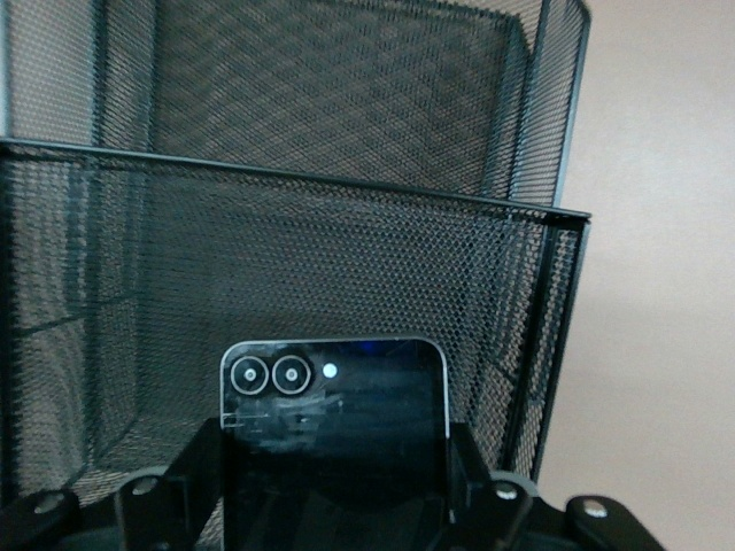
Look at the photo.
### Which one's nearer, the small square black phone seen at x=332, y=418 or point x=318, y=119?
The closer one is the small square black phone seen at x=332, y=418.

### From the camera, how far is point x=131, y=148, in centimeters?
28.6 cm or so.

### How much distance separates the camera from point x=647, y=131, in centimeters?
The depth is 32.3 cm.

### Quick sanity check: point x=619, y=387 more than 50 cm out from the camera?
No.

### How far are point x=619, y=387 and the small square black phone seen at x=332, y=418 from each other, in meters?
It's about 0.307 m.

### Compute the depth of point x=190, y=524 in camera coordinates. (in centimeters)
It's roughly 11.8 cm from the lens.

